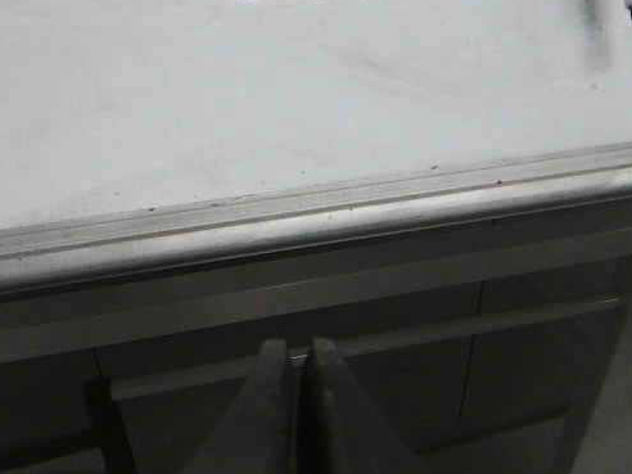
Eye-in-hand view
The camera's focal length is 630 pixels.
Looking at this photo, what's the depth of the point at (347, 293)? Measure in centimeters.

25.5 centimeters, roughly.

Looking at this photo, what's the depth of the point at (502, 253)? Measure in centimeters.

25.6 centimeters, roughly.

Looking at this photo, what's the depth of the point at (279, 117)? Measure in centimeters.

23.8 centimeters, roughly.

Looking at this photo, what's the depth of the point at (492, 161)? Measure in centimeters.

25.0 centimeters, roughly.

